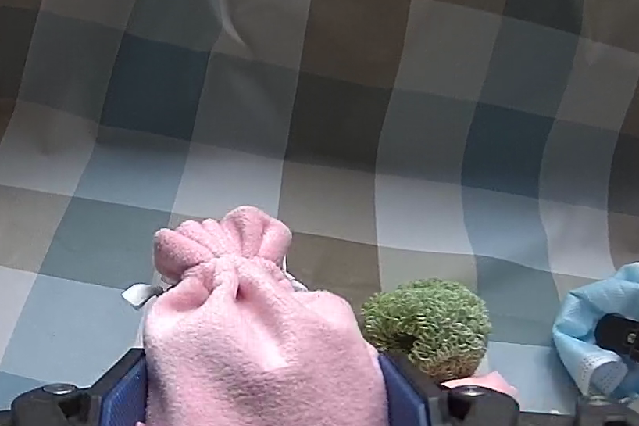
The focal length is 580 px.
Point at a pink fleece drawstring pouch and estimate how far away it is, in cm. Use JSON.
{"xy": [265, 388], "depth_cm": 11.9}
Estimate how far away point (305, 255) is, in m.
0.333
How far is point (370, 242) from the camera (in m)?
0.347
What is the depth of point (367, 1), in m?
0.340
